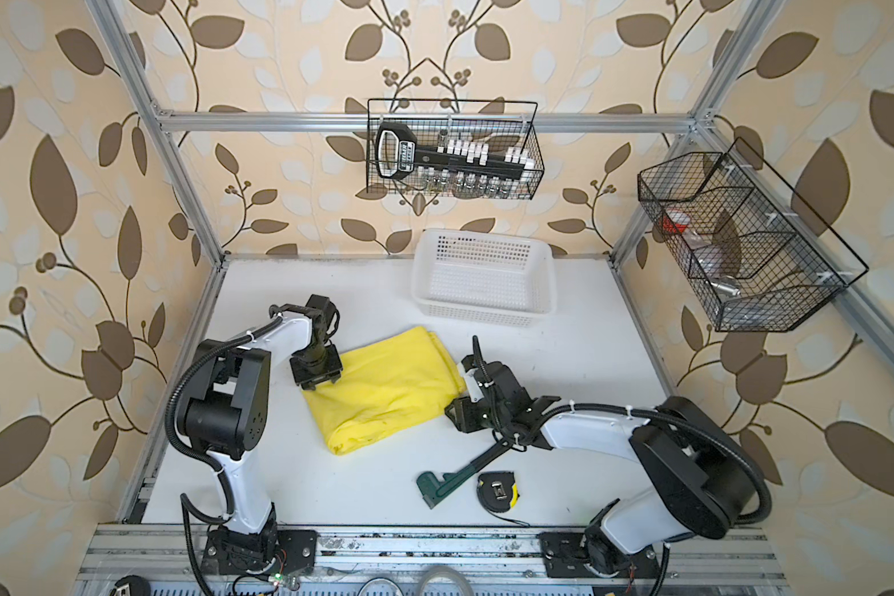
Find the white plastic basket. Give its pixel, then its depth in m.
(471, 275), 1.183 m
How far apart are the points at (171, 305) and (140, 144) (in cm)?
37.1
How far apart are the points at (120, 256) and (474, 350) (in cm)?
72.0
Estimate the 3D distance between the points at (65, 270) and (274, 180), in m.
0.51
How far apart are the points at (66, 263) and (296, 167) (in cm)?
52.8
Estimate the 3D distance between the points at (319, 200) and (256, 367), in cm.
69.6
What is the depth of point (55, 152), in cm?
69.1
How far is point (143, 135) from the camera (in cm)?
92.7
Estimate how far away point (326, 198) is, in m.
1.10
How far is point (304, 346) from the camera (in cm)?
70.4
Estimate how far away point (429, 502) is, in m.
0.80
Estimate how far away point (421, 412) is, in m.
0.89
